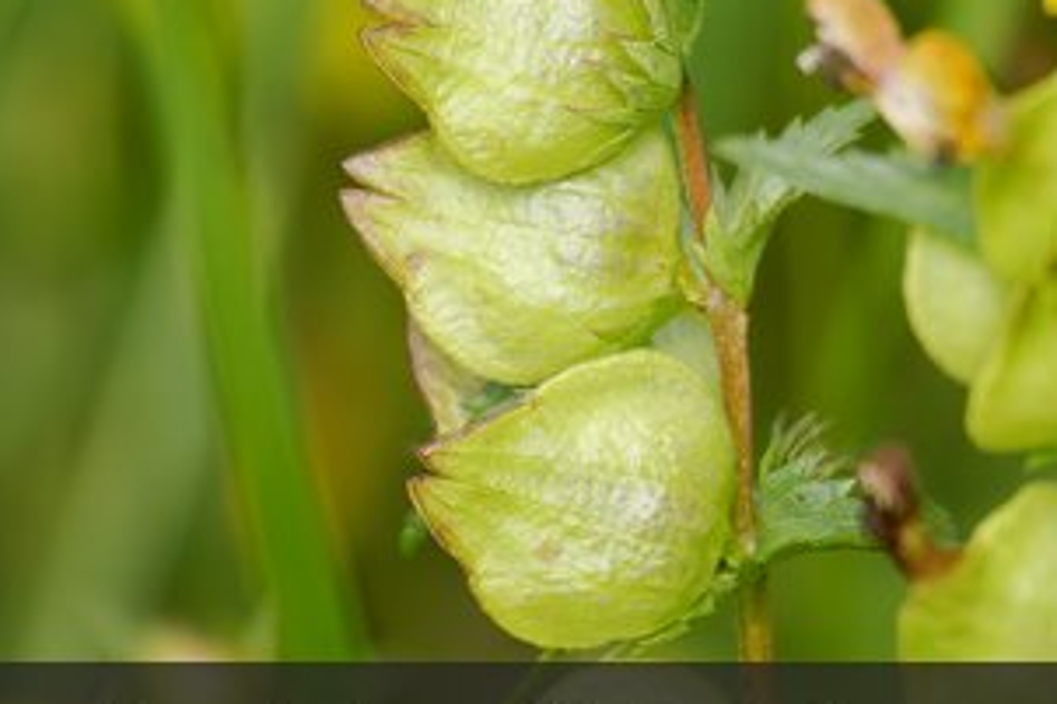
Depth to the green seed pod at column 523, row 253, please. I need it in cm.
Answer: 19 cm
